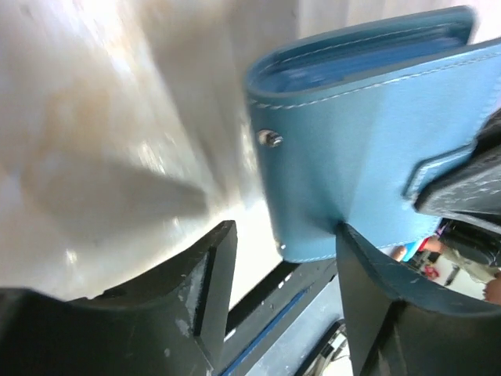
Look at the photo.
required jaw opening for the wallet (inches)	3.1
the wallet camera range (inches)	3.7
